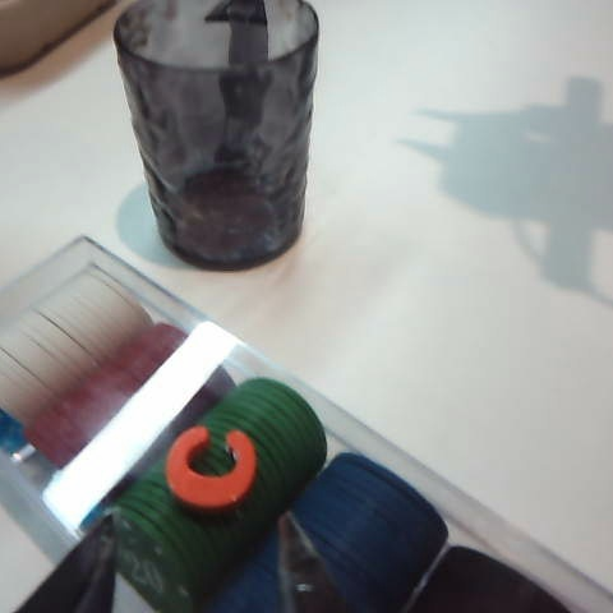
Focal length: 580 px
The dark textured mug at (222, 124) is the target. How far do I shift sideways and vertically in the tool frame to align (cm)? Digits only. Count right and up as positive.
(-0.4, 3.6)
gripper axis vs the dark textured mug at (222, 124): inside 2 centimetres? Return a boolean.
false
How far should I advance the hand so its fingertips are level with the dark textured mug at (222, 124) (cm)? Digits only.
14.9
